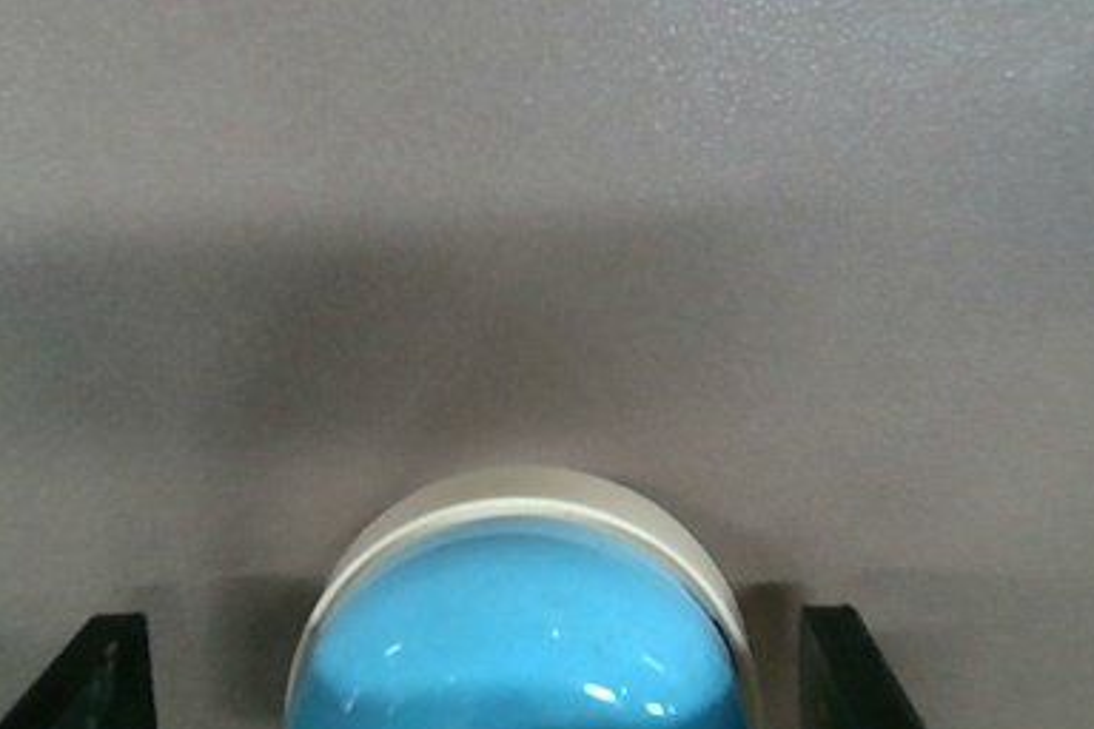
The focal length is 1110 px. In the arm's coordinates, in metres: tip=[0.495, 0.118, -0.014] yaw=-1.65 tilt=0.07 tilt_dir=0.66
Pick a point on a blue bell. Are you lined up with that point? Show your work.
Blue bell: at (519, 710)
Spot straight below the gripper: (475, 630)
Gap right in the picture ≈ 0.009 m
Gap up in the picture ≈ 0.010 m (measured in the arm's xy plane; from this camera angle, the point appears below the landing spot)
Picture right, in the arm's axes = (cos(yaw), sin(yaw)) = (cos(-1.65), sin(-1.65)) = (-0.079, -0.997)
Picture up, in the arm's axes = (-sin(yaw), cos(yaw)) = (0.997, -0.079)
Move = gap right × picture right + gap up × picture up = 0.009 × (-0.079, -0.997) + 0.010 × (0.997, -0.079) = (0.009, -0.010) m
New position = tip + move = (0.495, 0.118) + (0.009, -0.010) = (0.504, 0.108) m
Length of the move = √(0.009² + (-0.010)²) = 0.013 m
Lined up (within 0.02 m)? 0.013 < 0.02, so yes
